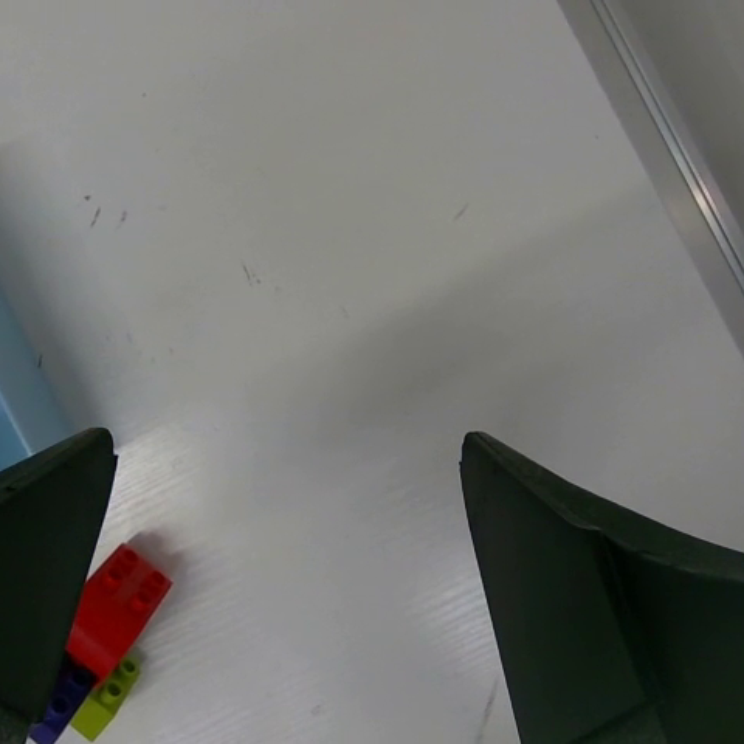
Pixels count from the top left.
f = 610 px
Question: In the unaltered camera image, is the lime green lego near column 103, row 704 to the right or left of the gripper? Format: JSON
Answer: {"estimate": "left"}

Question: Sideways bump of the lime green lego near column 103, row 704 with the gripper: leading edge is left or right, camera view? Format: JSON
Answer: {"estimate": "left"}

